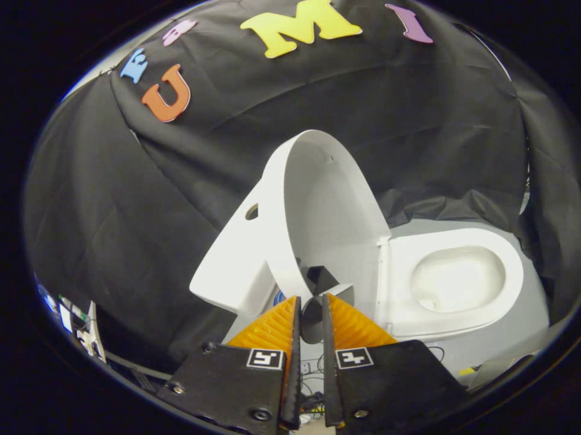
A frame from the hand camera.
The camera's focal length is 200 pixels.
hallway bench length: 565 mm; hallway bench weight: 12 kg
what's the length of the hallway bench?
565 mm
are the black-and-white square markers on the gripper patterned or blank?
patterned
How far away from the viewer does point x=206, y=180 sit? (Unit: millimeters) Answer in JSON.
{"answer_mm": 900}
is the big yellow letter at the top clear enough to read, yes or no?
yes
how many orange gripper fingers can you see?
two
